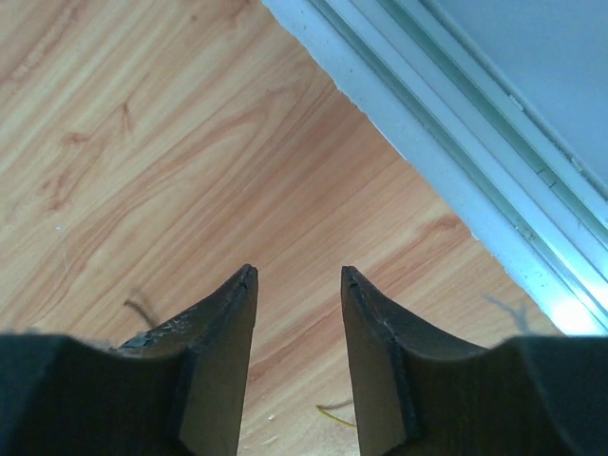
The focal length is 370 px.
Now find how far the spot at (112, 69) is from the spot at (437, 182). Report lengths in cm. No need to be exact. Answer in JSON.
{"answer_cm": 20}

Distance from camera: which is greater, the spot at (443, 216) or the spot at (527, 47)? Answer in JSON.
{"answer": "spot at (527, 47)"}

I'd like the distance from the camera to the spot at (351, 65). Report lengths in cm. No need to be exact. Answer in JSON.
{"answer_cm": 21}

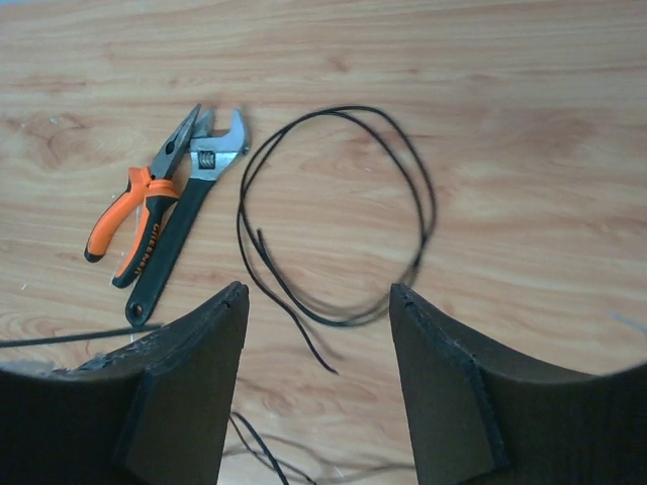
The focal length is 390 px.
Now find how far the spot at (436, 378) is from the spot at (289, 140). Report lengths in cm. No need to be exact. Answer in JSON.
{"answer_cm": 24}

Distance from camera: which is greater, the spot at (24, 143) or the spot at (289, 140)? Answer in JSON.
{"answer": "spot at (24, 143)"}

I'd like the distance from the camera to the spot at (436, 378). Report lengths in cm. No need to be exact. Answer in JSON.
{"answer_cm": 9}

